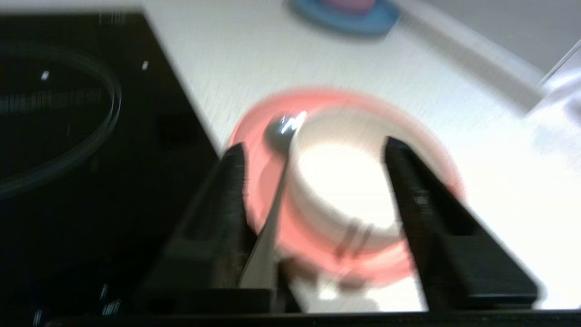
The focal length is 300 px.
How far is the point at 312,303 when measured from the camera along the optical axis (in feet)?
0.669

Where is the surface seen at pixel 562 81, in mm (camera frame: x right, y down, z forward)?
(384, -122, 413)

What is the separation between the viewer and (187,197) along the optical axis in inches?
8.82

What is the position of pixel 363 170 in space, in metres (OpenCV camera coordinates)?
(0.066, 0.003, 0.266)

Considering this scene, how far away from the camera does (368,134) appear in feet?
0.878

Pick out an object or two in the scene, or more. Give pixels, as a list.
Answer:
- worktop (235,58)

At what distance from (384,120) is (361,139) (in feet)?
0.083

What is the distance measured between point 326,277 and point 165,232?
0.119 metres

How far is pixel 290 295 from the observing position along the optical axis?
0.673ft

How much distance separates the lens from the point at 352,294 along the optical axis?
0.212 metres

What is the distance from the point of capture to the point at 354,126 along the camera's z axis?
0.863ft

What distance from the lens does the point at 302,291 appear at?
20.8cm

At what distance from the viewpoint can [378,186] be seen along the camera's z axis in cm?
26.0

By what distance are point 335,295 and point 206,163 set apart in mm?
146
